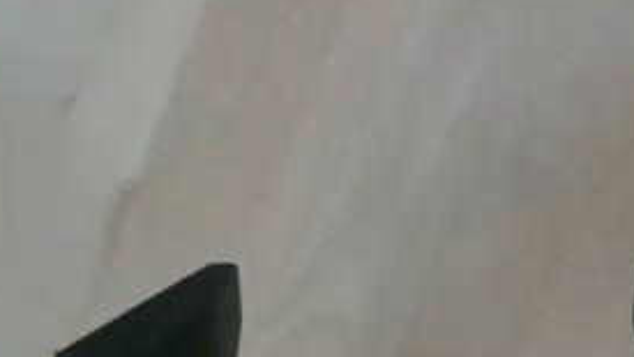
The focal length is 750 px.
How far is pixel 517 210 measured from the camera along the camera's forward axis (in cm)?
22.0

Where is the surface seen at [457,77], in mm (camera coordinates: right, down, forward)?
(43, -31, 223)

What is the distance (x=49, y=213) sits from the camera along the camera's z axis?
285 mm

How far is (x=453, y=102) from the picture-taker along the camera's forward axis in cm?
22.4

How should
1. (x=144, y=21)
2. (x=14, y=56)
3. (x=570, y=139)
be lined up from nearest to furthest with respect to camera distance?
(x=570, y=139) < (x=144, y=21) < (x=14, y=56)

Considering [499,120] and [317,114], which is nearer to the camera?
[499,120]

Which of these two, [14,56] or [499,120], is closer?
[499,120]

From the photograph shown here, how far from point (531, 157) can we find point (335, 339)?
87 mm

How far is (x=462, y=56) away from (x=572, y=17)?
0.111ft

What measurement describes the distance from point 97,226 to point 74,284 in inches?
0.98

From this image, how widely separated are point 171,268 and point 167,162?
37 millimetres

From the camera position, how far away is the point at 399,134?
232 mm

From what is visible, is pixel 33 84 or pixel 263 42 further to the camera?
pixel 33 84

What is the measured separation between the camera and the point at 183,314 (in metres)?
0.09

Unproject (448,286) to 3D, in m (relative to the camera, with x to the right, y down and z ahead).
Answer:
(0.041, 0.034, 0.230)

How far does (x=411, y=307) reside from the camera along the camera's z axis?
0.773 ft

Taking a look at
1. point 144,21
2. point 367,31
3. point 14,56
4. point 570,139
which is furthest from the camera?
point 14,56

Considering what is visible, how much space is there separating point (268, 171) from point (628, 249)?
11.5 cm

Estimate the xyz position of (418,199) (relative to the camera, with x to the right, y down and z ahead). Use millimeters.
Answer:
(32, 6, 231)

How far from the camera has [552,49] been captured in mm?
212

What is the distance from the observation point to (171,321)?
8.6 centimetres

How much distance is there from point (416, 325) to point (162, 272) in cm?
9.3

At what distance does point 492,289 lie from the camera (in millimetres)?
225
